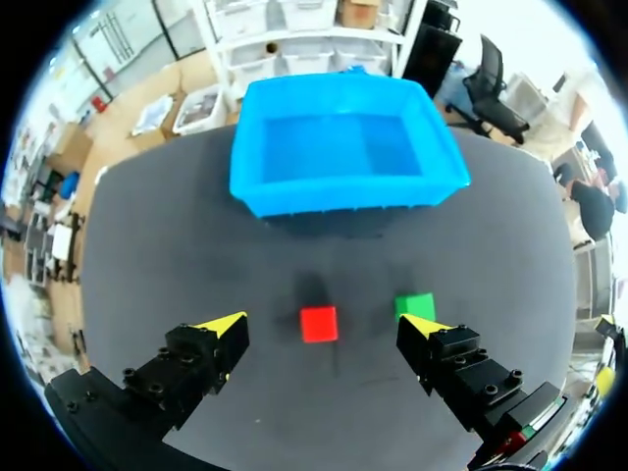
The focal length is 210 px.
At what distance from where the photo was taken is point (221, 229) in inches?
8.48

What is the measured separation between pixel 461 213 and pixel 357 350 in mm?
220

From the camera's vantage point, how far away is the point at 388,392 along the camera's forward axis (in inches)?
7.05

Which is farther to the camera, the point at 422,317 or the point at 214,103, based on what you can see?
the point at 214,103

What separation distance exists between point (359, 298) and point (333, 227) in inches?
3.19

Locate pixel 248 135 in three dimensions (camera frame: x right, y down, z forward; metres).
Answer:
(-0.075, -0.106, 0.182)

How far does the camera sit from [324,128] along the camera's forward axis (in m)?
0.253

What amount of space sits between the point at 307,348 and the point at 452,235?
21.8 centimetres

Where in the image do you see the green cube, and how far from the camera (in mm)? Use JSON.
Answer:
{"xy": [414, 307], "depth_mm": 177}

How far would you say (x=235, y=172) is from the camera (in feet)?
0.523

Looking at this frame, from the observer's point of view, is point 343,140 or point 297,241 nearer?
point 297,241

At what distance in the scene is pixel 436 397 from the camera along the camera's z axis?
0.574 feet

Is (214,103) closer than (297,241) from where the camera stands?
No

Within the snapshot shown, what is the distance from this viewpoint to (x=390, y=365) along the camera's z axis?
7.39 inches

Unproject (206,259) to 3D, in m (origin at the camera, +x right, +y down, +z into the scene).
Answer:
(-0.131, 0.022, 0.206)

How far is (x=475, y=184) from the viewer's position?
0.822ft

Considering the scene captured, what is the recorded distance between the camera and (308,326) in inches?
6.75

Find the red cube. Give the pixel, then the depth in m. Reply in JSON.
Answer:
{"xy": [319, 322], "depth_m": 0.172}

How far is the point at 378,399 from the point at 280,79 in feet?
1.291
